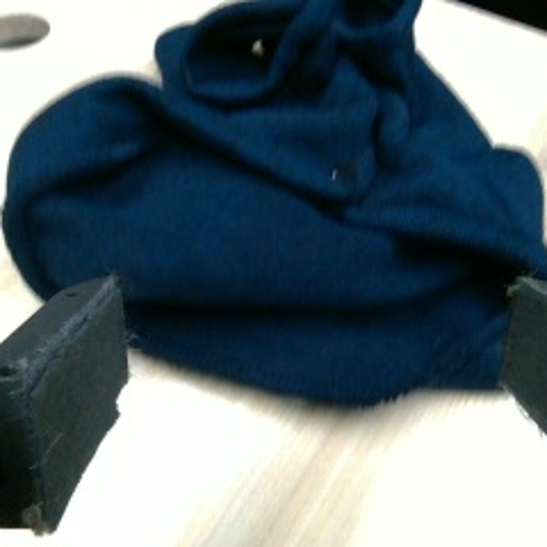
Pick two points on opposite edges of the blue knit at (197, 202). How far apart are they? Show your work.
Physical span ≈ 22.6 cm
Edge pixels: (7, 202), (541, 202)
Span in pixels = 541 − 7 = 534 px
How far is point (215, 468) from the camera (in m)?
0.178
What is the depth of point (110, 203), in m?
0.187
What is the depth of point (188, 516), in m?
0.169
